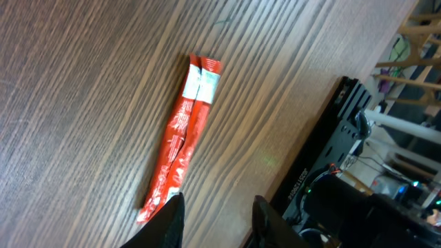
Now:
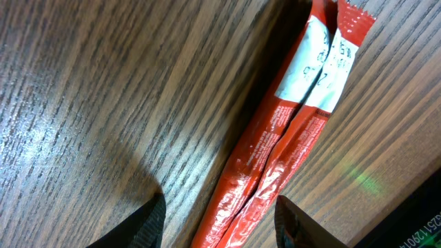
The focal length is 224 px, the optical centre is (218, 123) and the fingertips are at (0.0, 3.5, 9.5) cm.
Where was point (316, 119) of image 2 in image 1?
[204, 106]
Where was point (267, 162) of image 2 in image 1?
[184, 129]
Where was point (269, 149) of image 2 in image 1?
[184, 121]
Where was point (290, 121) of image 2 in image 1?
[192, 108]
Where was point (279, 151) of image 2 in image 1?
[189, 123]
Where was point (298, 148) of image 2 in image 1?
[198, 121]
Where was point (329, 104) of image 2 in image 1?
[207, 98]
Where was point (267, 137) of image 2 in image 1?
[182, 115]
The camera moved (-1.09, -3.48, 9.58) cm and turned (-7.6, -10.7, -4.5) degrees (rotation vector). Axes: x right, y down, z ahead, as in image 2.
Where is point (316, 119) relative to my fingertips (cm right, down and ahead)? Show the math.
Match in image 1: (204, 106)
Lens distortion: small
Corrected for the turn = (204, 106) rotated by (7.6, 10.7, 4.5) degrees = (249, 76)
Shift in x = 249 - 316 = -67 px
Pixels from centre = 249 - 218 = 31 px
Depth = (focal length * move right - pixels from centre * move ahead) / shift = (224 * (-1.09) - 31 * 9.58) / (-67) = (-244.16 - 296.98) / (-67) = -541.14 / (-67) = 8.1 cm
Right of the camera = (x - centre x) * depth / focal length = (316 - 218) * 8.1 / 224 = 3.5 cm
Down from the camera = (y - centre y) * depth / focal length = (119 - 123) * 8.1 / 224 = -0.1 cm
From the fingertips = (right, down, depth) - fingertips = (3.5, -0.1, 8.1) - (0.0, 3.5, 9.5) = (3.5, -3.6, -1.4) cm
If I closed now, would that point be between the fingertips? no
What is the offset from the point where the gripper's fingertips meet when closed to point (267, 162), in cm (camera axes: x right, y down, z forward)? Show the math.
Match in image 1: (184, 129)
Lens distortion: small
Corrected for the turn = (184, 129) rotated by (7.6, 10.7, 4.5) degrees = (227, 98)
Shift in y = 98 - 162 = -64 px
Pixels from centre = 98 - 123 = -25 px
Depth = (focal length * move down - pixels from centre * move ahead) / shift = (224 * (-3.48) - (-25) * 9.58) / (-64) = (-779.52 - (-239.5)) / (-64) = -540.02 / (-64) = 8.4 cm
Right of the camera = (x - centre x) * depth / focal length = (267 - 218) * 8.4 / 224 = 1.8 cm
Down from the camera = (y - centre y) * depth / focal length = (162 - 123) * 8.4 / 224 = 1.5 cm
From the fingertips = (right, down, depth) - fingertips = (1.8, 1.5, 8.4) - (0.0, 3.5, 9.5) = (1.8, -2.0, -1.1) cm
If I closed now, would that point be between the fingertips? no
